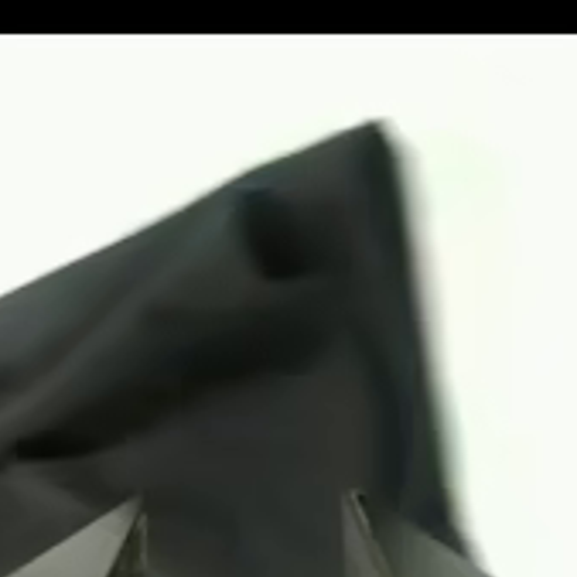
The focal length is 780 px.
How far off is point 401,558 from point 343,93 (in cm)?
14.0

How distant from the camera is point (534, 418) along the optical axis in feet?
0.711

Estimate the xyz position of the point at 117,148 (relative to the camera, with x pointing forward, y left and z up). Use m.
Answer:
(0.313, 0.068, 0.055)

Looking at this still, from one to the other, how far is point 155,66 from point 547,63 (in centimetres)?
14.6

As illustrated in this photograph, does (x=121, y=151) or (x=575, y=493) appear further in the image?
(x=121, y=151)

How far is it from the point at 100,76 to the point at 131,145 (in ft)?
0.100

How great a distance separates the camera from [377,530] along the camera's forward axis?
165mm

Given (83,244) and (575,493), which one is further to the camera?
(83,244)

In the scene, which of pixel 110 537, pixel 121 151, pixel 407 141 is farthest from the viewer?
pixel 121 151

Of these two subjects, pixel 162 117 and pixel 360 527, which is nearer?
pixel 360 527

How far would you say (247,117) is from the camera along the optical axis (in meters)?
0.265

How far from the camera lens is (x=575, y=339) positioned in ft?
0.674

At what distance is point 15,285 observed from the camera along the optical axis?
15.25 inches

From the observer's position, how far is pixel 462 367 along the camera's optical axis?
0.751 feet

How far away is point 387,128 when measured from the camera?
23.0 centimetres

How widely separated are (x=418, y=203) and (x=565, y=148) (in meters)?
0.043

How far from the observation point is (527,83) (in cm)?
20.1

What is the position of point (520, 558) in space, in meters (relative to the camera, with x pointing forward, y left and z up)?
(0.227, -0.068, -0.079)

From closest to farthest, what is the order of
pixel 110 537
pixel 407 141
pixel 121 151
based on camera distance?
pixel 110 537 < pixel 407 141 < pixel 121 151

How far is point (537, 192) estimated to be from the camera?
204 millimetres

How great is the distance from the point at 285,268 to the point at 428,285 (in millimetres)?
46

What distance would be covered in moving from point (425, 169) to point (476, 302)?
0.040 meters

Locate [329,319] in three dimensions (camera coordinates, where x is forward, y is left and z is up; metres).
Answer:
(0.246, -0.013, -0.010)
